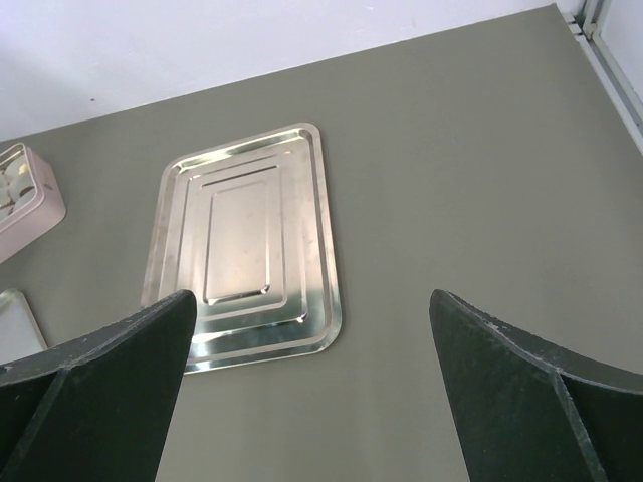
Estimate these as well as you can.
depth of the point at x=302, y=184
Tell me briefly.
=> 53.6 centimetres from the camera.
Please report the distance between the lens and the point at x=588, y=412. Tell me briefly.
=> Roughly 6.3 centimetres from the viewpoint.
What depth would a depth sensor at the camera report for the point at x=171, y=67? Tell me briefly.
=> That's 68.2 centimetres.
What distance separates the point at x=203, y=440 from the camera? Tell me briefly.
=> Looks like 40.2 centimetres.
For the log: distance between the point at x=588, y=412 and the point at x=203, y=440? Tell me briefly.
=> roughly 41.6 centimetres
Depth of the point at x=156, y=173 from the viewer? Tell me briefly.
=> Estimated at 63.4 centimetres.
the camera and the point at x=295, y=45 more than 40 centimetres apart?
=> Yep.
